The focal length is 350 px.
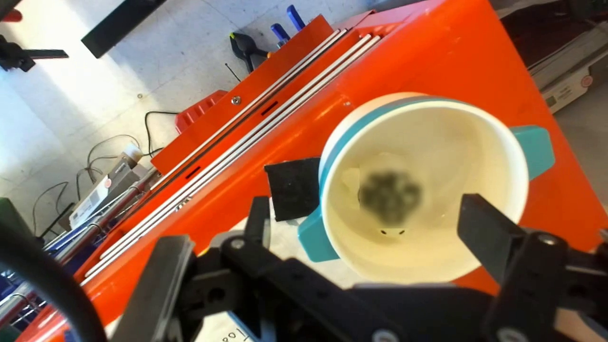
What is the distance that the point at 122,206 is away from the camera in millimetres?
877

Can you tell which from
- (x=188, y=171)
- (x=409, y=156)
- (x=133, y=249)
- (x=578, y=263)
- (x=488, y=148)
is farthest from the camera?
(x=188, y=171)

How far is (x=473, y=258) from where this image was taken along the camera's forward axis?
235 mm

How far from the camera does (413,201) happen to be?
0.825 ft

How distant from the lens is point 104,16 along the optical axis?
113.5 cm

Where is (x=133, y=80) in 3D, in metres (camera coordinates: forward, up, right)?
(1.218, 0.320, -0.597)

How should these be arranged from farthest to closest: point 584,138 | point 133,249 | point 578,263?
point 584,138
point 133,249
point 578,263

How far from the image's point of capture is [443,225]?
256 mm

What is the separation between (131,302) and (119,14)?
1.182 metres

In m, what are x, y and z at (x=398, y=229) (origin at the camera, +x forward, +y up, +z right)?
(0.260, -0.043, 0.070)

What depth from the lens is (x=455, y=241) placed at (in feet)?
0.812

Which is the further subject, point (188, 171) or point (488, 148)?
point (188, 171)

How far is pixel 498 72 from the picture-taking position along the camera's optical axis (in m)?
0.247

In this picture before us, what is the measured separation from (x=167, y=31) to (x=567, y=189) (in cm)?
121.1

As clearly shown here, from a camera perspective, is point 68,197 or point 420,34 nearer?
point 420,34

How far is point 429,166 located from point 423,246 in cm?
5.9

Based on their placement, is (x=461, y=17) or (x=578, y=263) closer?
(x=578, y=263)

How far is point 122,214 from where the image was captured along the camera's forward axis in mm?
841

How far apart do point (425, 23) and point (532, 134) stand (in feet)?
0.340

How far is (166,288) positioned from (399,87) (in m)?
0.211

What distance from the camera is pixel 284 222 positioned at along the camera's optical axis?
28.0cm

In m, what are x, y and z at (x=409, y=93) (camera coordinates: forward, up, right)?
(0.238, 0.054, 0.072)

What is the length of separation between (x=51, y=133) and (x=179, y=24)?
0.636m
